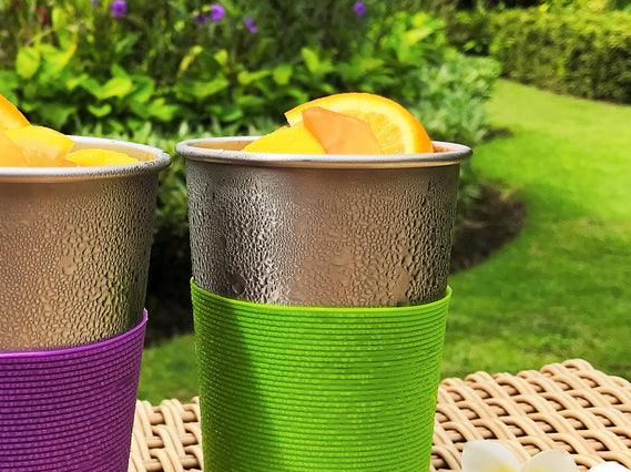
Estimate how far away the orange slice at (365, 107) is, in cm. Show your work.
Edge pixels: (292, 108), (433, 151)
Physical size ~ 8.4 cm
Apparent size = sqrt((433 - 292)**2 + (151 - 108)**2) = 147 px
Focal length ~ 980 px
Distance from the camera = focal length * physical size / apparent size = 980 * 8.4 / 147 = 56.0 cm
